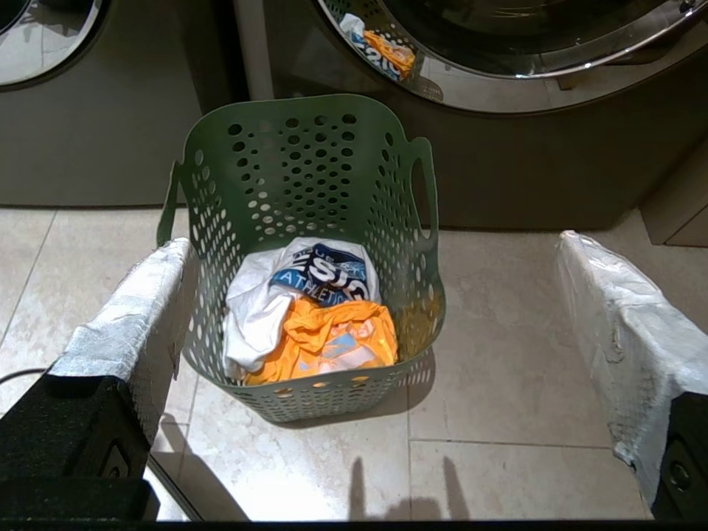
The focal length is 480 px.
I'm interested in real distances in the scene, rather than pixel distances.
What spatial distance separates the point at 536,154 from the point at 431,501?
52.7 centimetres

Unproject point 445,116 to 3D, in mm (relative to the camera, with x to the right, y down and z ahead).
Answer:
(125, -204, 662)

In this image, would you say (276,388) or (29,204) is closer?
(276,388)

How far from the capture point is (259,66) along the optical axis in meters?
0.63

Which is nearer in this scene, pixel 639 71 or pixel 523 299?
pixel 639 71

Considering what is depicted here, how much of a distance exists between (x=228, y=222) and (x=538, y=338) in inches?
21.17

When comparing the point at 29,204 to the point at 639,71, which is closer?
the point at 639,71

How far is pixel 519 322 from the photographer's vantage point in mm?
815

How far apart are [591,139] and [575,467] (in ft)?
1.57

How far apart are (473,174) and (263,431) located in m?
0.51

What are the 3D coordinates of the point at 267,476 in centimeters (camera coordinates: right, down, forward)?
(-12.5, 30.3, 67.8)

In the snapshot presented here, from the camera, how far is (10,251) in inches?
32.97

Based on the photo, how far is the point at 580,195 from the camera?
0.81m

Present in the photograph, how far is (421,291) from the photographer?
574 millimetres

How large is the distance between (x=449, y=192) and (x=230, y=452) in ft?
1.75

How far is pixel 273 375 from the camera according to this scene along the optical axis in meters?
0.62

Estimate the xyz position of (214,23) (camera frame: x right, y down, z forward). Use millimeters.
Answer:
(-182, -316, 615)

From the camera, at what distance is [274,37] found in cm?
58.2

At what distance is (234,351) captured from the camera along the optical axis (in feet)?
1.95

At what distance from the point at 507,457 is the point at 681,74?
561 millimetres

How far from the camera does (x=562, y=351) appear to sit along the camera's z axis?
0.79 metres
